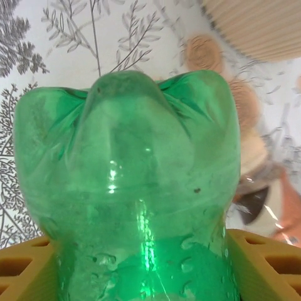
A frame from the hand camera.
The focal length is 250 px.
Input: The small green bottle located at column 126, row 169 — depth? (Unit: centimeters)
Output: about 6.5 cm
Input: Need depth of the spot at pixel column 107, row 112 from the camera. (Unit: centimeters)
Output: about 6.7 cm
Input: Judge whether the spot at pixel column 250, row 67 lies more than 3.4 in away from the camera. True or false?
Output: true
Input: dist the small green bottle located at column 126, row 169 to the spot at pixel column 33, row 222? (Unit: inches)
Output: about 3.6 in
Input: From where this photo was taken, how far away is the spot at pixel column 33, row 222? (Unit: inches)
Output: about 5.1 in
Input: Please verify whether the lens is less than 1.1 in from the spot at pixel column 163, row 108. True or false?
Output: false
